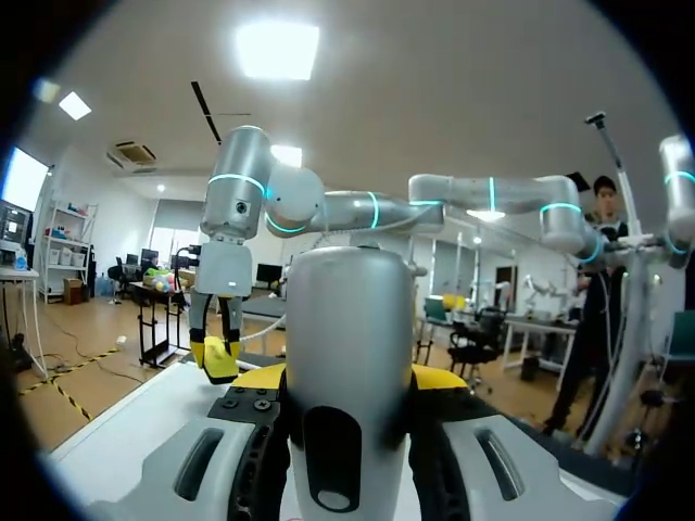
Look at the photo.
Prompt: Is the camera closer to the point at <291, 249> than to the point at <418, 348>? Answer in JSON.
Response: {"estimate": false}

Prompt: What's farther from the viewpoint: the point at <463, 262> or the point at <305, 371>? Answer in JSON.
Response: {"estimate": "point at <463, 262>"}

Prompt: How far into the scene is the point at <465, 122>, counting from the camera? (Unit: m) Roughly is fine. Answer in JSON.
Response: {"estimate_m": 1.7}

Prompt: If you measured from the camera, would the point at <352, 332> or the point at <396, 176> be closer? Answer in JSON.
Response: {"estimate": "point at <352, 332>"}

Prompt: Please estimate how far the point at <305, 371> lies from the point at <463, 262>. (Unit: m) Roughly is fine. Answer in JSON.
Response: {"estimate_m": 5.6}

